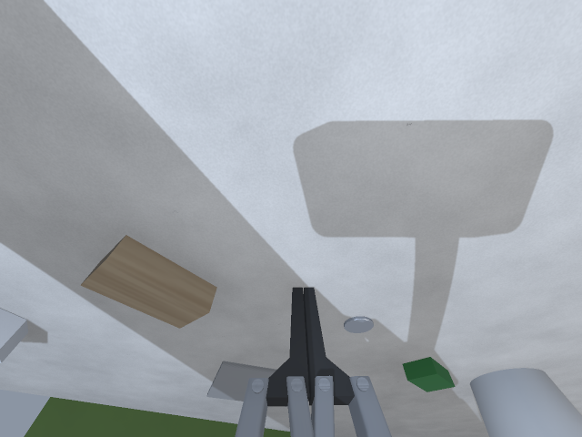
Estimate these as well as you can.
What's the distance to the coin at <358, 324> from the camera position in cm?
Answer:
15 centimeters.
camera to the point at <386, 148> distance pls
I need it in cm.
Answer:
8 centimeters.
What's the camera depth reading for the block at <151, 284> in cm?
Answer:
10 centimeters.
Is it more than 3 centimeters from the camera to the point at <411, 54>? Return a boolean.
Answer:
True
